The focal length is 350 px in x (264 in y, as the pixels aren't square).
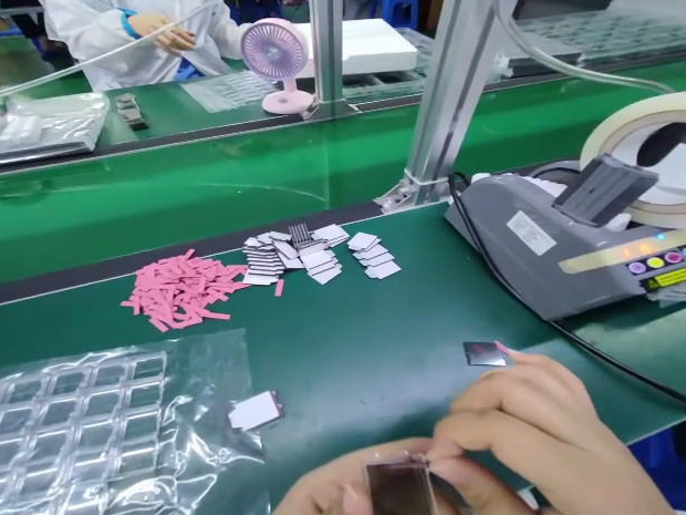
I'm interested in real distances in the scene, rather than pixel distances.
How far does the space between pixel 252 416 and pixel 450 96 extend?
414mm

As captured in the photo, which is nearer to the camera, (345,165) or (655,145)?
(655,145)

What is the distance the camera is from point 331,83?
0.588 metres

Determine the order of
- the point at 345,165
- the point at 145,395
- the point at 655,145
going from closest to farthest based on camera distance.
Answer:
1. the point at 145,395
2. the point at 655,145
3. the point at 345,165

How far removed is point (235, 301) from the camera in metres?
0.384

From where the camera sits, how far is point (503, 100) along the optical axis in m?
0.805

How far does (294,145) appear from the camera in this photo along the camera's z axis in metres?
0.795

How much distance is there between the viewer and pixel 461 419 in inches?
6.13

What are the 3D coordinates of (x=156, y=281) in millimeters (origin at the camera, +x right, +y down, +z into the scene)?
(-208, 34, 389)

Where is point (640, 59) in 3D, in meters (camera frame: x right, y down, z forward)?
(0.754, -0.671, 0.848)

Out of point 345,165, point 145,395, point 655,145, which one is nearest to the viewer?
point 145,395

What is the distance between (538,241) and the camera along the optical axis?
1.066ft

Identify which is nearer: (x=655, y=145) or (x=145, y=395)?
(x=145, y=395)

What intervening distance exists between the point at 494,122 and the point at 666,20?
71.4 cm

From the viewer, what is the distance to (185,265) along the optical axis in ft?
1.319

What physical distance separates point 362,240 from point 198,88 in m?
0.694

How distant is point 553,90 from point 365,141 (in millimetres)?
550

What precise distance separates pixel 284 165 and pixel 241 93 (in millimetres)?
228

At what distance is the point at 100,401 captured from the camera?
0.319 m

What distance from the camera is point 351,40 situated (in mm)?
744

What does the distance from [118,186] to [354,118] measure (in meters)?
0.610

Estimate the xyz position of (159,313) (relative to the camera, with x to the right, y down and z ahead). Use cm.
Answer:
(-19.3, 7.6, 37.0)
